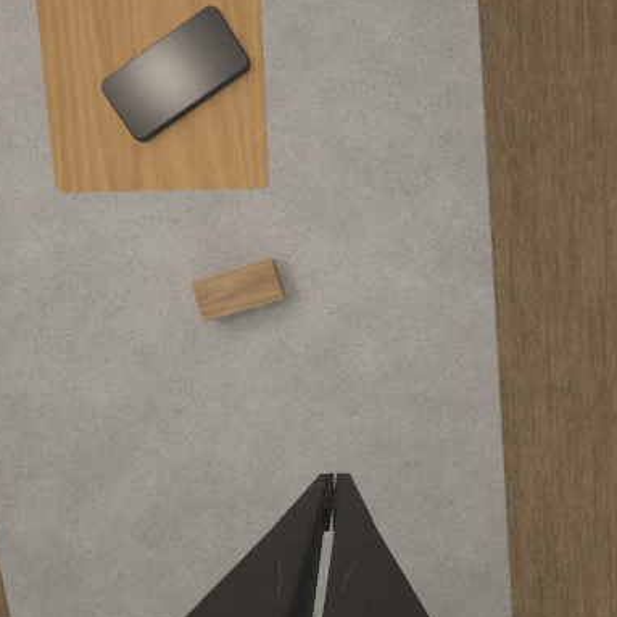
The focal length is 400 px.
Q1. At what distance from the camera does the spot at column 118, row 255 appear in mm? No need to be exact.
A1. About 463 millimetres

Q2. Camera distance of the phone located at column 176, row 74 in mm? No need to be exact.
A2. About 435 millimetres

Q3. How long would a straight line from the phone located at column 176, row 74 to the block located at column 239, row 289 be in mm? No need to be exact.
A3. About 221 millimetres

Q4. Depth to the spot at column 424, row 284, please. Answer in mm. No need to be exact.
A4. About 421 millimetres

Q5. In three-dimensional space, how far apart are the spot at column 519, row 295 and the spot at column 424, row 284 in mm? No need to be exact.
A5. About 912 millimetres

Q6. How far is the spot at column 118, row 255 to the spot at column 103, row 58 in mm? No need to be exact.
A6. About 196 millimetres

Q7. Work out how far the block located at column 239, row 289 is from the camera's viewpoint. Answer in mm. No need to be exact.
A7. About 426 millimetres

